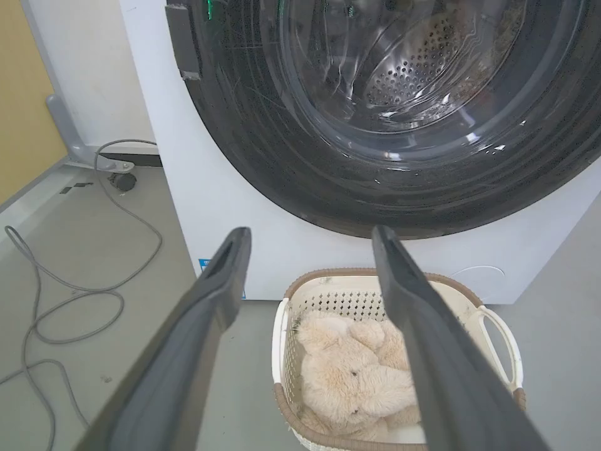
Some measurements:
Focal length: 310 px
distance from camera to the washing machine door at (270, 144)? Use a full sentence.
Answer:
Measured from the camera, the washing machine door at (270, 144) is 0.356 meters away.
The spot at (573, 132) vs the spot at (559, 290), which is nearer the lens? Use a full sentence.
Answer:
Checking the spot at (573, 132) against the spot at (559, 290), the one with less depth is the spot at (573, 132).
